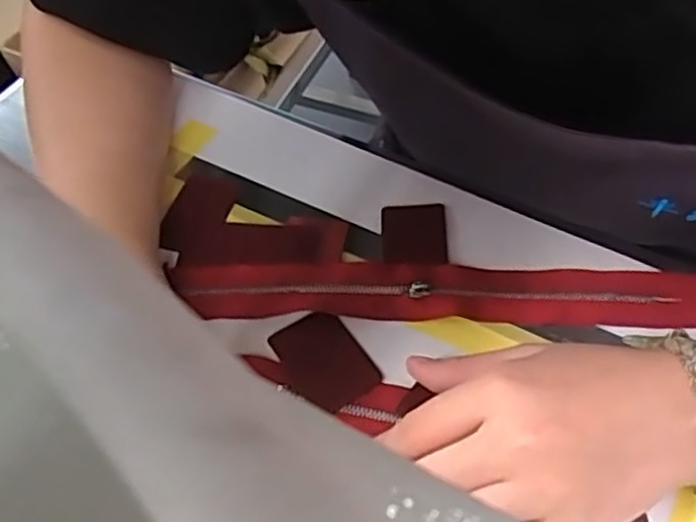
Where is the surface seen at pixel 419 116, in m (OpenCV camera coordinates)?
(0.034, -0.070, 0.332)

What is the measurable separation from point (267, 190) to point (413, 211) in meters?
0.085

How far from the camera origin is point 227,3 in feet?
1.346

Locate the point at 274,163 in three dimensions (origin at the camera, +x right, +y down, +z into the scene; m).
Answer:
(-0.044, -0.059, 0.425)

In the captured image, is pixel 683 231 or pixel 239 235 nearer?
pixel 683 231

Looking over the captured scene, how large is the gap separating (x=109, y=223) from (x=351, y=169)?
13.5 cm

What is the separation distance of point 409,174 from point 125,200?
154mm

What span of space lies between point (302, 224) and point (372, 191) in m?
0.044

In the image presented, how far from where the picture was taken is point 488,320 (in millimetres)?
342

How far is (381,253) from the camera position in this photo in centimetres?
37.1

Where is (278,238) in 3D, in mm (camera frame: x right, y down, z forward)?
(-38, -13, 386)

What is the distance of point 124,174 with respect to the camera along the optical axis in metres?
0.383

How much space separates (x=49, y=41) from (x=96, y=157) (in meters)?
0.075

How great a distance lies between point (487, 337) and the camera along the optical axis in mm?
338

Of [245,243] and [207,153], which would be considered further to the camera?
[207,153]

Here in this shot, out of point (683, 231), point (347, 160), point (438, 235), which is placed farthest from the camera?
point (347, 160)

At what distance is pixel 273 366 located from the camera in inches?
13.30

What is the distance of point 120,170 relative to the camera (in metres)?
0.383

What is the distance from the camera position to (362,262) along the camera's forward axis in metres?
0.370

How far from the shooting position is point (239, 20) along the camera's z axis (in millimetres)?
419

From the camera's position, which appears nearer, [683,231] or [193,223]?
[683,231]

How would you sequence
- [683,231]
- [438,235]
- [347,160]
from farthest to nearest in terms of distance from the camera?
[347,160] > [438,235] > [683,231]

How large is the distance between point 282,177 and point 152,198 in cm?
7.6
